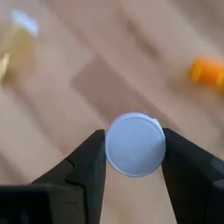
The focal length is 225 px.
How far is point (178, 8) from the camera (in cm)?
23.0
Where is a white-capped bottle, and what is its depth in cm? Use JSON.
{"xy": [135, 145], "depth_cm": 9.3}
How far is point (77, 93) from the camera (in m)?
0.216
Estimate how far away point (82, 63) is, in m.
0.219
